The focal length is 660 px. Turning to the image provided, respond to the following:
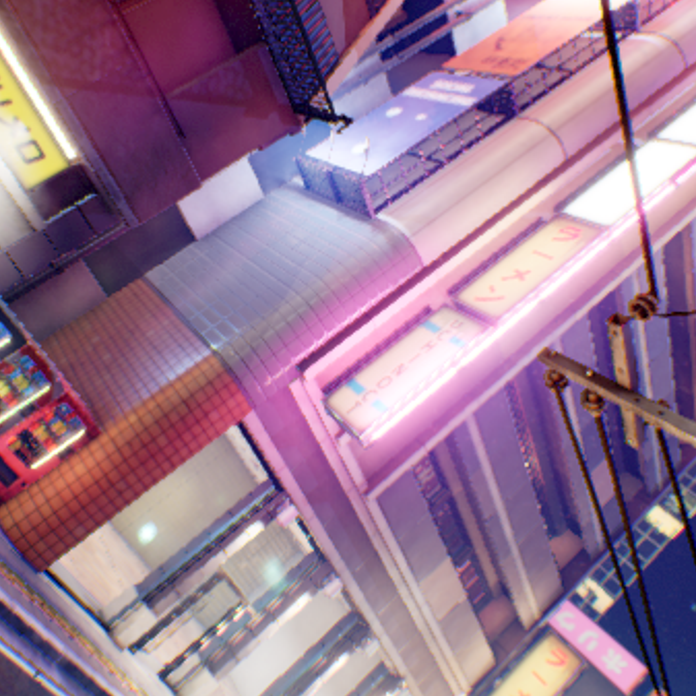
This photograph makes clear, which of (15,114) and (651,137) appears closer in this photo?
(15,114)

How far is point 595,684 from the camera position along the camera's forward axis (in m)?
30.7

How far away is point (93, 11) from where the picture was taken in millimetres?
7536

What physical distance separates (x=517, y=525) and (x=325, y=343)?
32.6ft

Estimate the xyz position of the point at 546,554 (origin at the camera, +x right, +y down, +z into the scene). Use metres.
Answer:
(5.96, 6.08, 21.63)

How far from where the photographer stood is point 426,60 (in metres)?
19.9

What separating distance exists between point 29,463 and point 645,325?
16492mm

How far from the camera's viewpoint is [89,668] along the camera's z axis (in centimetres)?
1114

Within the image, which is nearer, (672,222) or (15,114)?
(15,114)

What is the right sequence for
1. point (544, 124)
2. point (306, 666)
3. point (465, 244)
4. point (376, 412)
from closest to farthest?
point (376, 412), point (465, 244), point (544, 124), point (306, 666)

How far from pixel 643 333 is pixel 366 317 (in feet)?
34.4

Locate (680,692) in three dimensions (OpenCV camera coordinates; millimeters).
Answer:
(24541, 25050, 54901)

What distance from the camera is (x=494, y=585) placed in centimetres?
2345

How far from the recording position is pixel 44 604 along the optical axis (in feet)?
35.8

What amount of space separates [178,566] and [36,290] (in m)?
6.67

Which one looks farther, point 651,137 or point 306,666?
point 306,666

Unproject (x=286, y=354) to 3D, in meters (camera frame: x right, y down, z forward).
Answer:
(-1.22, 0.04, 12.76)

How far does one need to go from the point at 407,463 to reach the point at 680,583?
54.0 meters

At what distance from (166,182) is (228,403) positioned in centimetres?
478

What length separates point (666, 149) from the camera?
1547 centimetres

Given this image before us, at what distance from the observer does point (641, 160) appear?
15491mm

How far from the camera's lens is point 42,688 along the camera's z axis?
958 cm

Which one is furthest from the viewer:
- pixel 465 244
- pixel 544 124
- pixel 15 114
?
pixel 544 124
